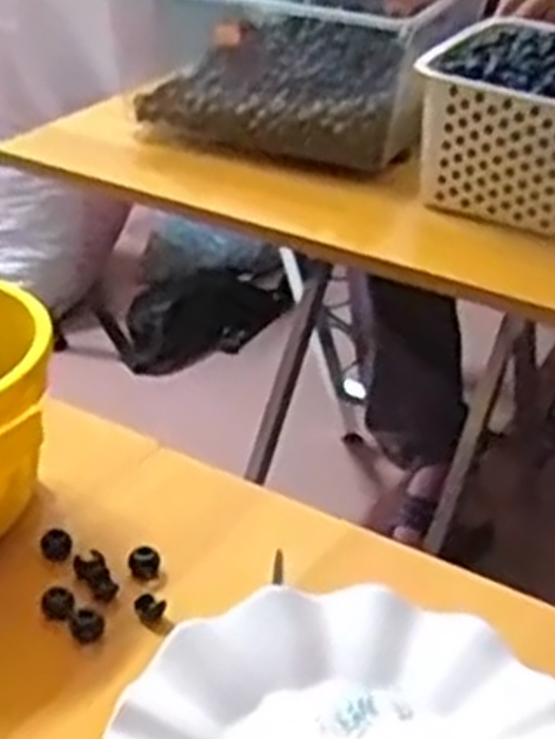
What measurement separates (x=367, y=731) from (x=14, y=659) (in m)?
0.17

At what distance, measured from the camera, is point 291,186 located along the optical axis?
1.07 metres

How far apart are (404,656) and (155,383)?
1281mm

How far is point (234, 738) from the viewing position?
47.5 cm

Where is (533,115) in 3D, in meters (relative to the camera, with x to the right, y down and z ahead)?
(0.195, -0.192, 0.922)

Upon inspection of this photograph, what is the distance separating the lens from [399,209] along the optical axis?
40.04 inches

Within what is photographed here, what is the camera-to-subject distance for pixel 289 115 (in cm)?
103.6

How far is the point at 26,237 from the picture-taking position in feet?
5.94

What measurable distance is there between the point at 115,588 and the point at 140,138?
0.66m

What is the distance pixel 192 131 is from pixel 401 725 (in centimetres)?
72.4

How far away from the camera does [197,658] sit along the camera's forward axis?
494mm

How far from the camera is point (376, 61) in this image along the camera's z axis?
120.0 centimetres

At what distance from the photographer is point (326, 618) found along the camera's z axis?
525 millimetres

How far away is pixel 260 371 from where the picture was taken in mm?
1798

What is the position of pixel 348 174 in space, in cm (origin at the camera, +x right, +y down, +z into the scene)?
(6.3, -17.3, 107.6)

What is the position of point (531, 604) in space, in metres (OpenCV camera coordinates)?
(0.124, 0.116, 0.569)
